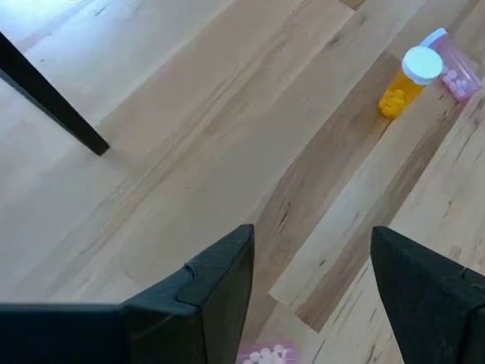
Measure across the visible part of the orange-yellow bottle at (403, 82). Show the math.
Physical size ≈ 6.4 cm
Opposite edges: (378, 108), (435, 51)
Size in pixels = sqrt((435 - 378)^2 + (108 - 51)^2) = 81 px
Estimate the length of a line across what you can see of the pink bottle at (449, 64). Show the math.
Physical size ≈ 6.5 cm
Opposite edges: (430, 35), (471, 96)
Size in pixels = sqrt((471 - 430)^2 + (96 - 35)^2) = 73 px
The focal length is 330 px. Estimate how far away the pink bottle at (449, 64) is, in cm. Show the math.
Depth = focal length * physical size / size in pixels = 330 * 6.5 / 73 = 29.4 cm
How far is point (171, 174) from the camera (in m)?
0.247
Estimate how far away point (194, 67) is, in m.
0.275
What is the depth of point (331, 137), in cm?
27.1
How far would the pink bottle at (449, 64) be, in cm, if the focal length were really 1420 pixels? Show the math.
Depth = focal length * physical size / size in pixels = 1420 * 6.5 / 73 = 126.4 cm
